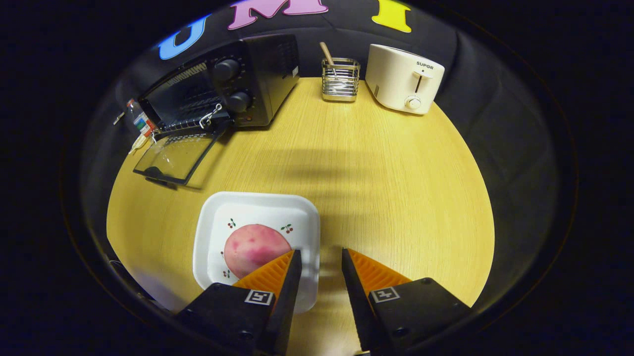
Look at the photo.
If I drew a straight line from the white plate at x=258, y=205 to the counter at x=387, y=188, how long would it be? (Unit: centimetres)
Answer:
17.3 centimetres
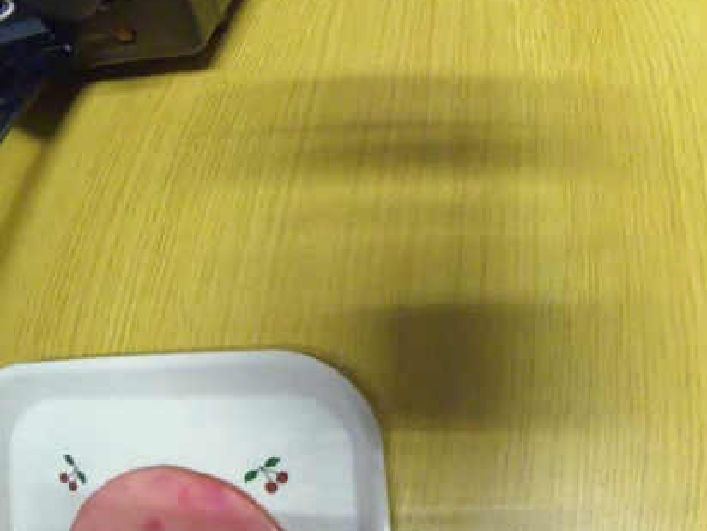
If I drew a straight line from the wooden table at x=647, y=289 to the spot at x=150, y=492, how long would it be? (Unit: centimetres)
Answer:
18.9 centimetres
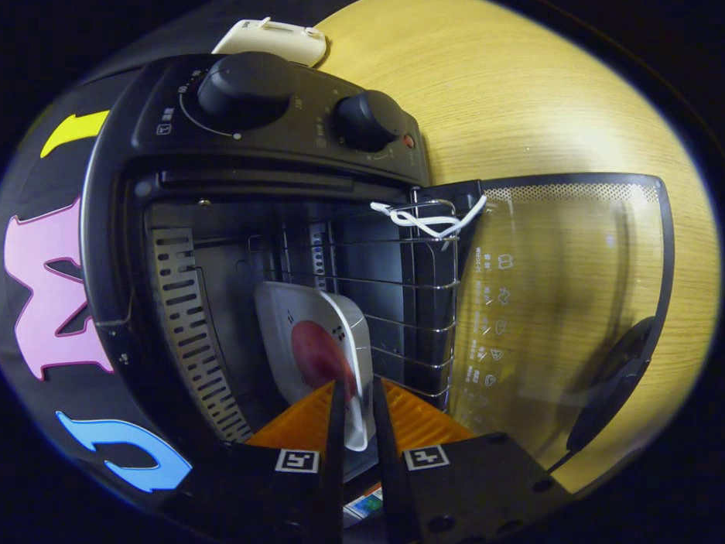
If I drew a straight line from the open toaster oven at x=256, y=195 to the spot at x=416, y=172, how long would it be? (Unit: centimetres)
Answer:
9.2 centimetres
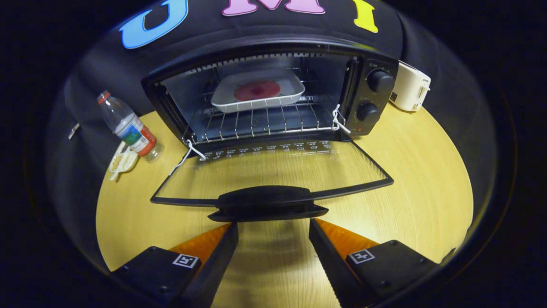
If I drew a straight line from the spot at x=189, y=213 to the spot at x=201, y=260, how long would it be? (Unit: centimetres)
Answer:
17.8 centimetres
